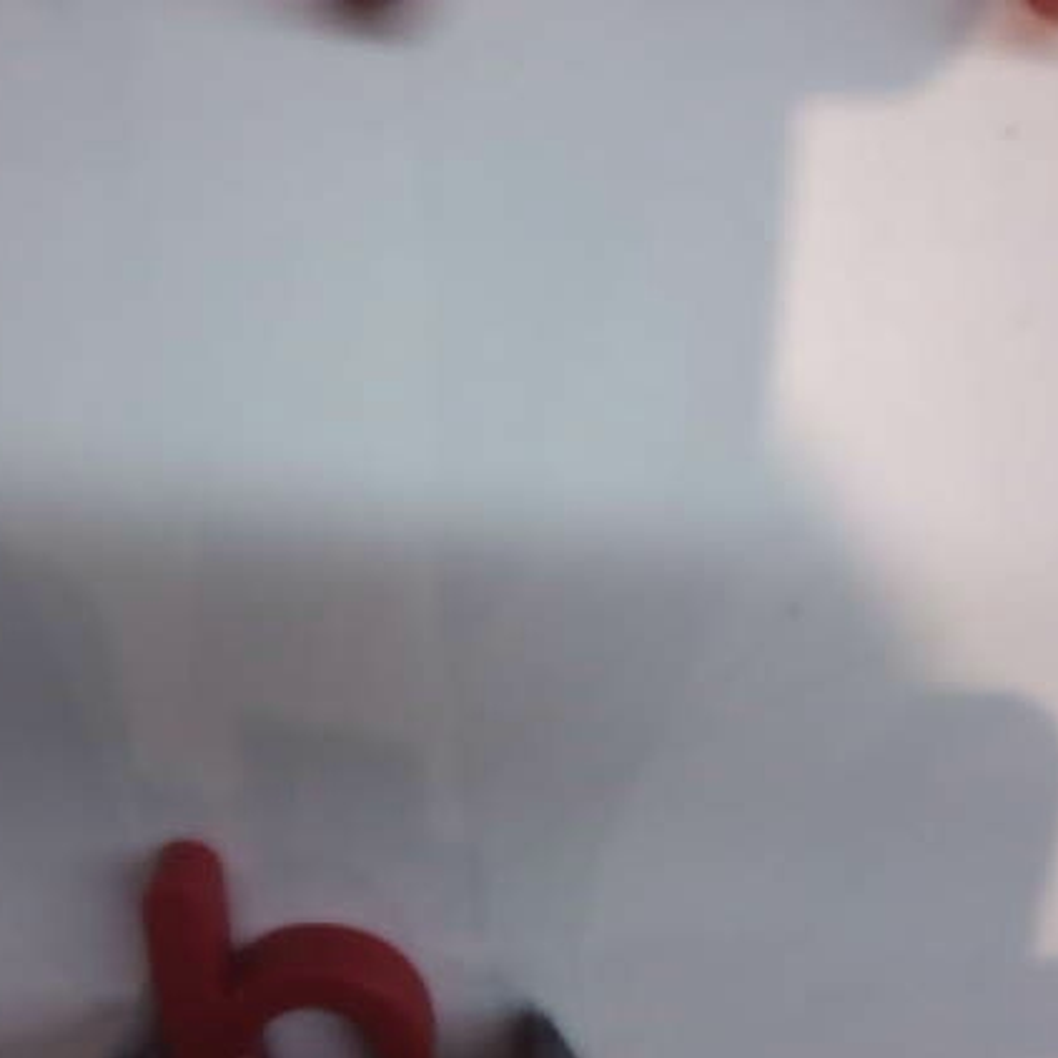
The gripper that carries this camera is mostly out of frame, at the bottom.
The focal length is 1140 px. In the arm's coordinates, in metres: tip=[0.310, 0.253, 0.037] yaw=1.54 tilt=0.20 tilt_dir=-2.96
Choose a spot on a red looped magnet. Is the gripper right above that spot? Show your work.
Red looped magnet: at (279, 1031)
Going straight down, the gripper lands at: (351, 1041)
Error right in the picture ~ -0.005 m
Error up in the picture ~ 0.003 m
Picture right, in the arm's axes = (cos(yaw), sin(yaw)) = (cos(1.54), sin(1.54)) = (0.031, 1.000)
Picture up, in the arm's axes = (-sin(yaw), cos(yaw)) = (-1.000, 0.031)
Move = error right * picture right + error up * picture up = -0.005 * (0.031, 1.000) + 0.003 * (-1.000, 0.031) = (-0.003, -0.005) m
New position = tip + move = (0.310, 0.253) + (-0.003, -0.005) = (0.307, 0.248) m
Distance to move = sqrt((-0.003)**2 + (-0.005)**2) = 0.006 m
Lined up (within 0.02 m)? 0.006 < 0.02, so yes
